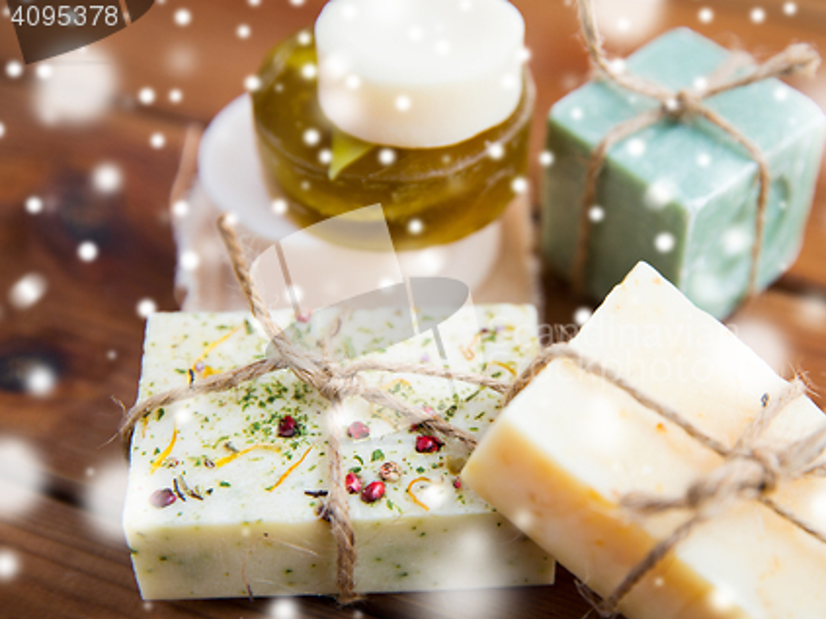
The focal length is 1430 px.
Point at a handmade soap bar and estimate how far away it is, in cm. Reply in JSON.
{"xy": [278, 465], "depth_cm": 30.4}
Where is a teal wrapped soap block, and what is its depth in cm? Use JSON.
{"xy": [682, 178], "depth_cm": 33.8}
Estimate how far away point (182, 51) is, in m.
0.424
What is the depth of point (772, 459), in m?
0.283
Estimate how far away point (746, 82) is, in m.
0.353
